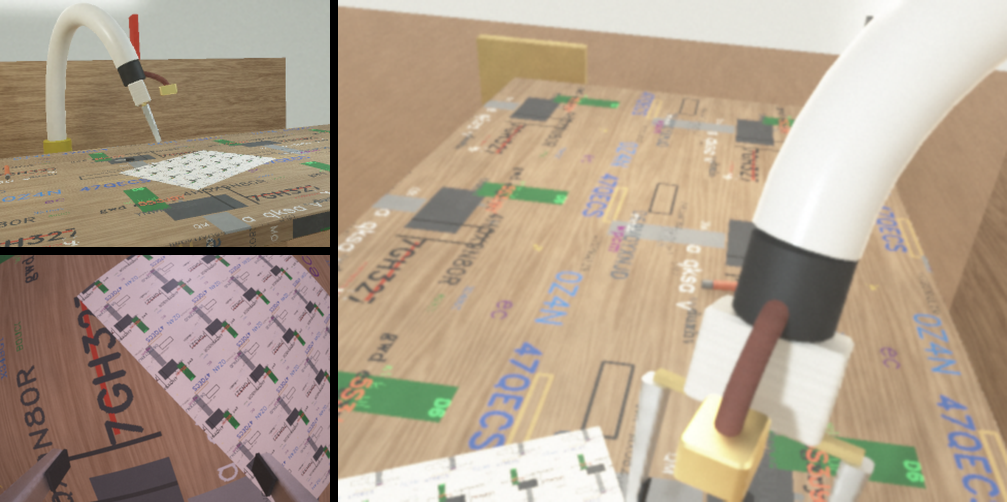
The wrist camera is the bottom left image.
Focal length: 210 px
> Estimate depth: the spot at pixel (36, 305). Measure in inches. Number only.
6.3
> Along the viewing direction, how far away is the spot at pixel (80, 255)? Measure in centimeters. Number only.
16.8
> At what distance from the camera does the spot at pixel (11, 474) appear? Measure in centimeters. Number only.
13.8
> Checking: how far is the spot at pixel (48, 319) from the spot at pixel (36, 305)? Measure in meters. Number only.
0.024
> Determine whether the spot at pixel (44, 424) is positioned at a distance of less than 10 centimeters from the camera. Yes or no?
no
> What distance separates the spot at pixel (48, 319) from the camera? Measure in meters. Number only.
0.158
